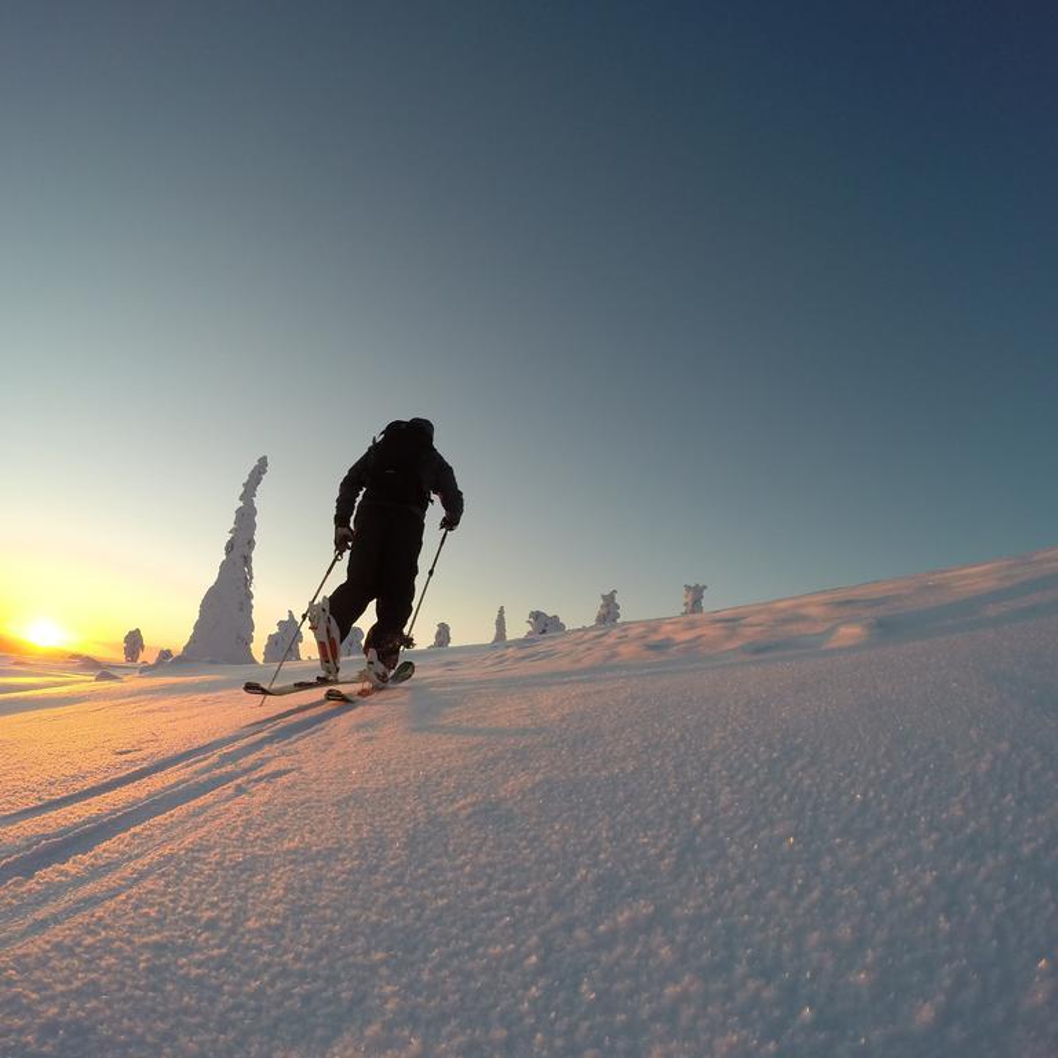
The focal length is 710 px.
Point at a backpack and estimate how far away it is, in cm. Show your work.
Location: (400, 467)
Edge pixels: (400, 504), (401, 422)
Size in pixels = √((401 − 400)² + (504 − 422)²) = 82 px
Actual size ≈ 57.6 cm
Distance from the camera = focal length × actual size / size in pixels = 710 × 57.6 / 82 = 498.7 cm
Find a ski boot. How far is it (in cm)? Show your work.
Location: (325, 637)
Edge pixels: (320, 599), (334, 679)
Size in pixels = √((334 − 320)² + (679 − 599)²) = 81 px
Actual size ≈ 51.1 cm
Distance from the camera = focal length × actual size / size in pixels = 710 × 51.1 / 81 = 447.9 cm
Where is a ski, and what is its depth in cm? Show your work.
Location: (299, 685)
Edge pixels: (243, 689), (367, 678)
Size in pixels = √((367 − 243)² + (689 − 678)²) = 124 px
Actual size ≈ 73.6 cm
Distance from the camera = focal length × actual size / size in pixels = 710 × 73.6 / 124 = 421.4 cm
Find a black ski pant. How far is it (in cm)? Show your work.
Location: (380, 569)
Edge pixels: (365, 645), (396, 507)
Size in pixels = √((396 − 365)² + (645 − 507)²) = 141 px
Actual size ≈ 94.3 cm
Distance from the camera = focal length × actual size / size in pixels = 710 × 94.3 / 141 = 474.8 cm
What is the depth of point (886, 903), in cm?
162.0
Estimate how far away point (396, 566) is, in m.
4.776
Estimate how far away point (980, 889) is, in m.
1.608
